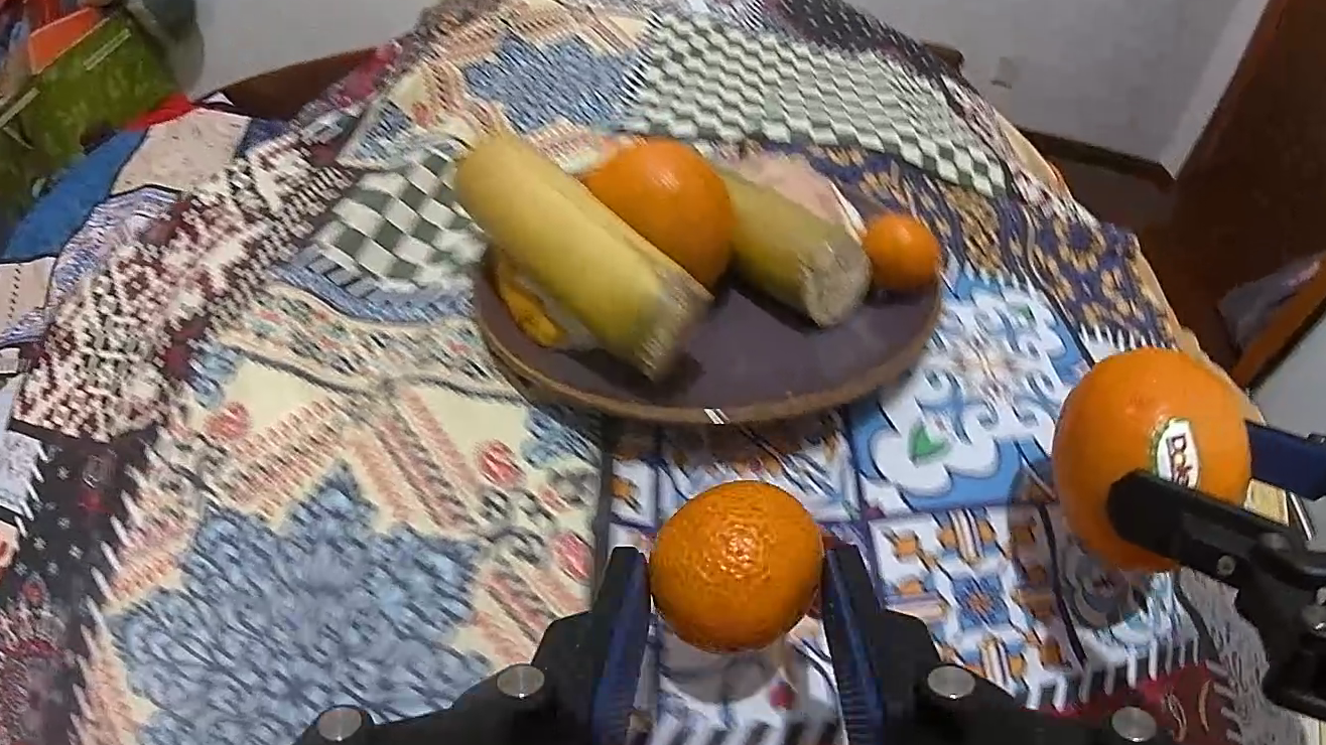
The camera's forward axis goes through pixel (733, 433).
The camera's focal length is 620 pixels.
Give me the signed offset of the small mandarin from the camera along each of the axes x right, y down, z forward, in centimetres.
(-0.1, 2.8, 10.8)
